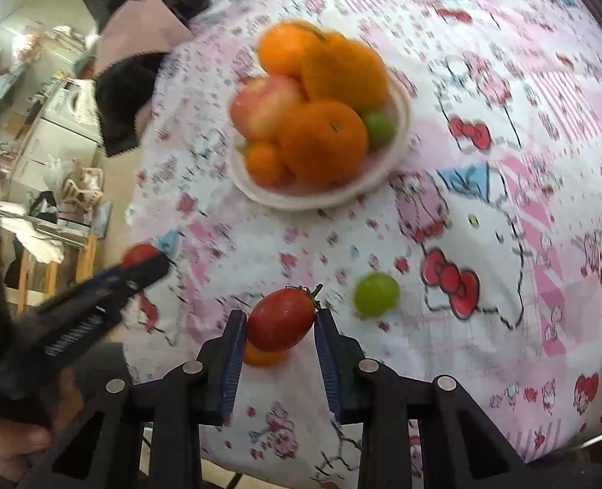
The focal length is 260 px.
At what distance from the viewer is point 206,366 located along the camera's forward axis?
0.07 m

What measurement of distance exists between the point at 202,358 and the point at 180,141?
0.37 metres

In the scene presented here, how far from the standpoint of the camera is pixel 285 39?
20.6 centimetres

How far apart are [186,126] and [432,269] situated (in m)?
0.39

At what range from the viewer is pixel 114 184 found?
4.975ft

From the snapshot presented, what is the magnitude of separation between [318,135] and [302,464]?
0.26m

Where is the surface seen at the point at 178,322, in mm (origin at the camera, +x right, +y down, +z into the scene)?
(-135, 88, 263)

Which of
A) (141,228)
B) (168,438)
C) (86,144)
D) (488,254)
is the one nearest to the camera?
(168,438)

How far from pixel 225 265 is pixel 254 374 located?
0.11 meters

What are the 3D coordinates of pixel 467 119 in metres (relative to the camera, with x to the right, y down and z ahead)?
(0.161, -0.118, 0.193)

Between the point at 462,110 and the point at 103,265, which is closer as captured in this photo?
the point at 462,110

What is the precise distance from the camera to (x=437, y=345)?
0.16 metres

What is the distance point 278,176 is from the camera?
9.23 inches

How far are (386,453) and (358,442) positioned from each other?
0.15 meters

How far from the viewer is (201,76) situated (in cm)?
39.6

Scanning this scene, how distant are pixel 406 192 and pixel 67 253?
1833 millimetres

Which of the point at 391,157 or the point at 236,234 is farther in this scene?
the point at 236,234

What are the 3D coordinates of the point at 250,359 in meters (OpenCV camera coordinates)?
(-0.037, 0.087, 0.184)

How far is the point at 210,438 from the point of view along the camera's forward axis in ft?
0.67

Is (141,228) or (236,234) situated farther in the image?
(141,228)

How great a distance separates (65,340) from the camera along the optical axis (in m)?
0.07

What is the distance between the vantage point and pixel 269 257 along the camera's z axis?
0.24 metres

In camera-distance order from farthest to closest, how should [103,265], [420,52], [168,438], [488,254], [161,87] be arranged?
[103,265]
[161,87]
[420,52]
[488,254]
[168,438]
